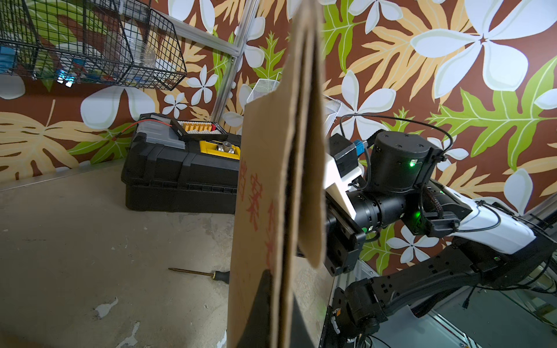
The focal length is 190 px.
<question>Which is more close to camera, the toolbox at (180, 174) or pixel (116, 140)?</question>
<answer>the toolbox at (180, 174)</answer>
<question>Taking pixel (169, 286) as the closer one, how much farther is pixel (459, 77)? Answer in m. A rough figure will do.</question>
<answer>roughly 0.10 meters</answer>
<question>quick q: the screwdriver at (196, 273) farther from cam than pixel (168, 101)?</question>
<answer>no</answer>
<question>If I'm looking through this camera, how far away is pixel (171, 177)? Answer in m. A rough figure will do.</question>
<answer>roughly 0.46 meters</answer>
